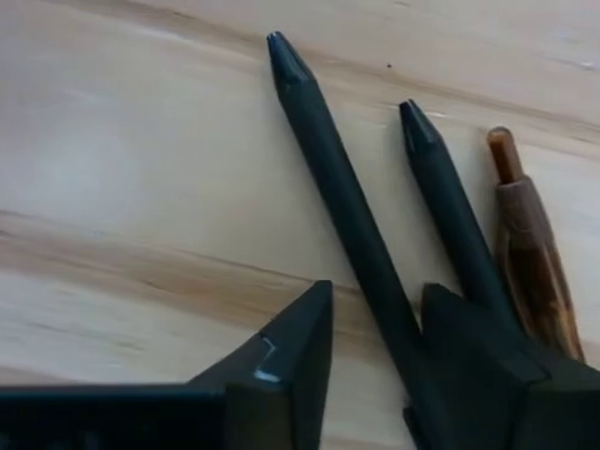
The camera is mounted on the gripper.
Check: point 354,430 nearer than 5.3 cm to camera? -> no
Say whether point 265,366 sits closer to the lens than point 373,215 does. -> yes
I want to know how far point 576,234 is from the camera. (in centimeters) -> 9.4
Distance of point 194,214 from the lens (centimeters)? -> 10.3
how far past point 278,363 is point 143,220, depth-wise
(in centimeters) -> 4.0
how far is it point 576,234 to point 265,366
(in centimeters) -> 8.3
